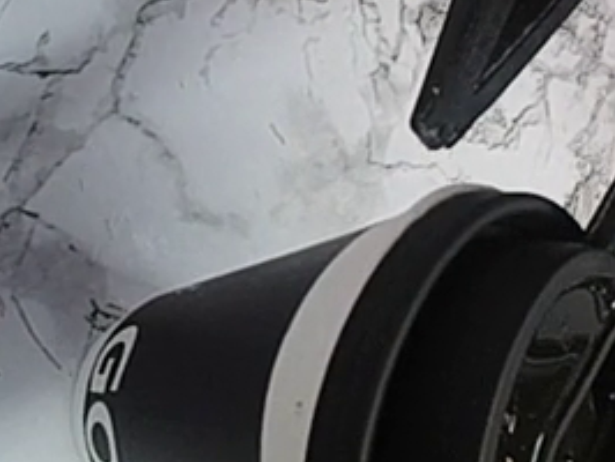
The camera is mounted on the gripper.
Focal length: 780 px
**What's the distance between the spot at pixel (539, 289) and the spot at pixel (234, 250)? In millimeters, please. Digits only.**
138

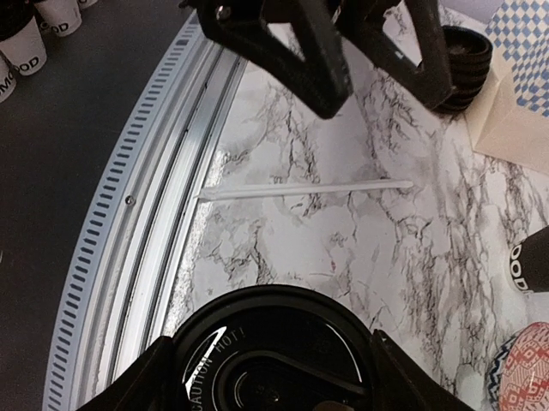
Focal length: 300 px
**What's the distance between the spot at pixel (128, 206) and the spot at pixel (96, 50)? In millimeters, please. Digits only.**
306

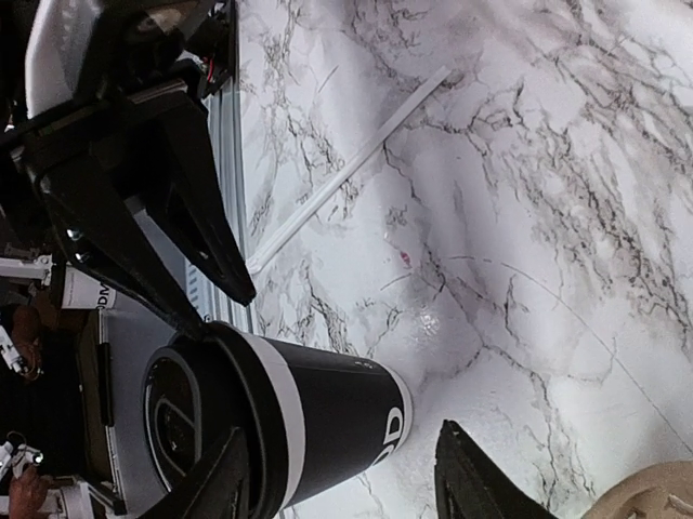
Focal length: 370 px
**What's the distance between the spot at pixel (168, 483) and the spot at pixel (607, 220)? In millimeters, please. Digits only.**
227

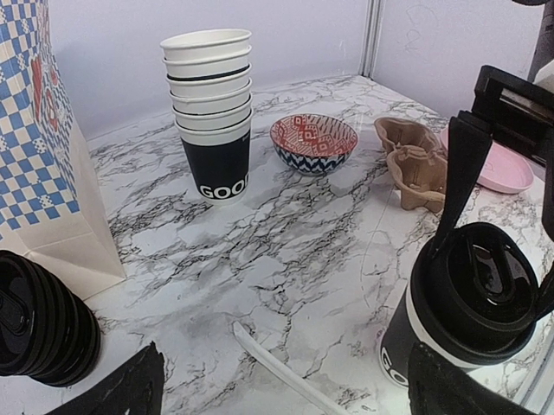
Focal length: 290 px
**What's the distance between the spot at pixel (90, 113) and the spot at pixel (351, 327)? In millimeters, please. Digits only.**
593

